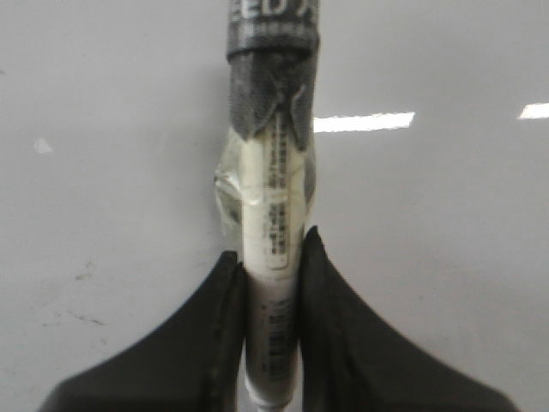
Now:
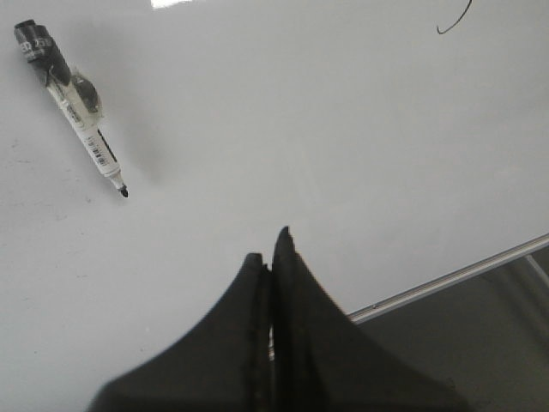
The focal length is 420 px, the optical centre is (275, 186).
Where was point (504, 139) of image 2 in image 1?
out of view
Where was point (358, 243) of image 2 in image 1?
out of view
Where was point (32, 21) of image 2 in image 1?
out of view
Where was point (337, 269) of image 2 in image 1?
out of view
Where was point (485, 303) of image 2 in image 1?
out of view
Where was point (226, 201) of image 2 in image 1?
out of view
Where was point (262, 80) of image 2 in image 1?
out of view
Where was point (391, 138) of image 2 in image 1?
out of view
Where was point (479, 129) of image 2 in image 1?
out of view
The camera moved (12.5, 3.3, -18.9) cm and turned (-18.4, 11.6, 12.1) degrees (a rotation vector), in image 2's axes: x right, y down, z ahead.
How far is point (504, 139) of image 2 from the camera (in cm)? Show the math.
In image 1: out of view, so can't triangulate
Depth by eye ≈ 44.9 cm
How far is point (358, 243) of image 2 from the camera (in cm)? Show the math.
In image 1: out of view, so can't triangulate
Depth by eye ≈ 44.3 cm
